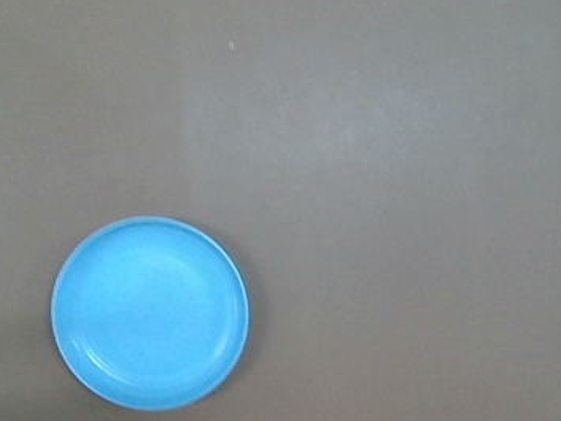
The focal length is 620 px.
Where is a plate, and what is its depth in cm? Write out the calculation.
Position in the image: (150, 297)
Endpoints: (51, 314), (248, 314)
Span in the image = 248 - 51 = 197 px
Actual span ≈ 20.0 cm
Distance from the camera = focal length × actual span / span in the image = 620 × 20.0 / 197 = 62.9 cm
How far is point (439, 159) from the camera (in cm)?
64.8
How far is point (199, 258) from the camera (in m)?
0.638
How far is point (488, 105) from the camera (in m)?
0.643
